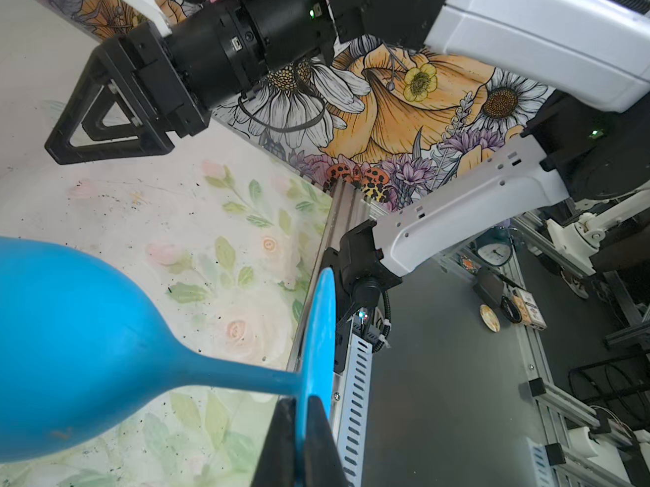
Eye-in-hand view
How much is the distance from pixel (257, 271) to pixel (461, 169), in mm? 464 mm
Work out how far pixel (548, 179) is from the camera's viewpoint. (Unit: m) 0.329 m
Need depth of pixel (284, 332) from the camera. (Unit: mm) 470 mm
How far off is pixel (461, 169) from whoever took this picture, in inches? 27.5 in
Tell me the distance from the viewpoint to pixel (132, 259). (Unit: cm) 40.6 cm
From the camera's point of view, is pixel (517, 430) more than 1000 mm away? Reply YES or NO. NO
